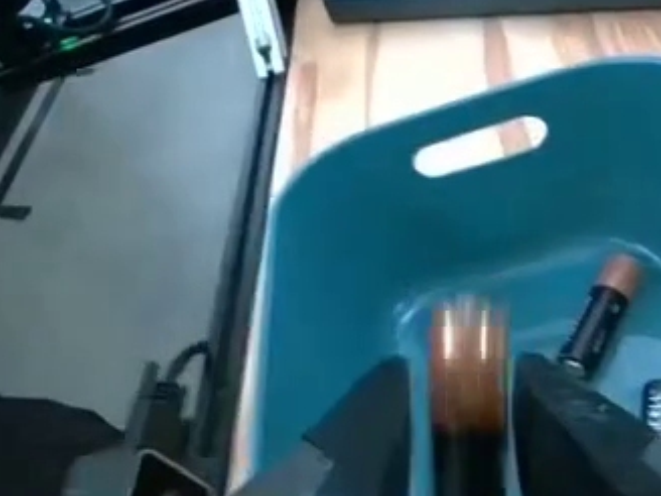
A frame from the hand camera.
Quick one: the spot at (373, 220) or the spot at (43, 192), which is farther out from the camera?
the spot at (43, 192)

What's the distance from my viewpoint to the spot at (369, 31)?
about 44.6 centimeters

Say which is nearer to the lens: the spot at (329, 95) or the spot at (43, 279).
the spot at (329, 95)

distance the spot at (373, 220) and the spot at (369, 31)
about 24.2 centimeters

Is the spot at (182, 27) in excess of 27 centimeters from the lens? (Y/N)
Y

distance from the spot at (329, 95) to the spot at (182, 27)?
about 21.0 centimeters

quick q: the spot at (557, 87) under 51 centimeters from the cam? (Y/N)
Y

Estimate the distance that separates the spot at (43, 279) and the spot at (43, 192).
about 38.7 centimeters

